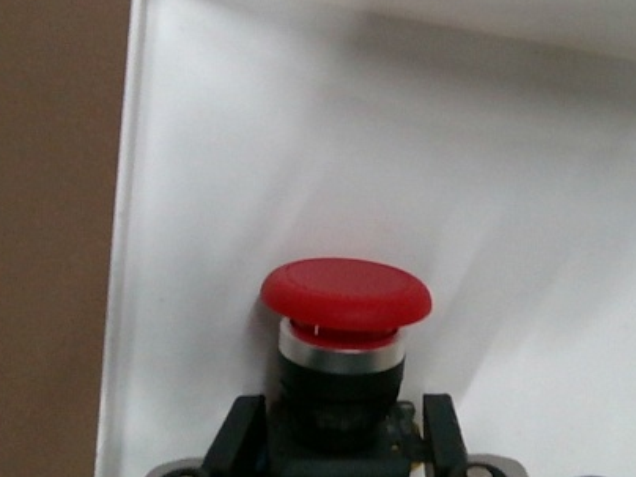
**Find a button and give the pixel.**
[345, 292]

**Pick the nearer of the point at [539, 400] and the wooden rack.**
not visible

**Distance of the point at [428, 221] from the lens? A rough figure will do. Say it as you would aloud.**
fifteen centimetres

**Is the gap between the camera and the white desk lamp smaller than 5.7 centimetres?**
white desk lamp not found

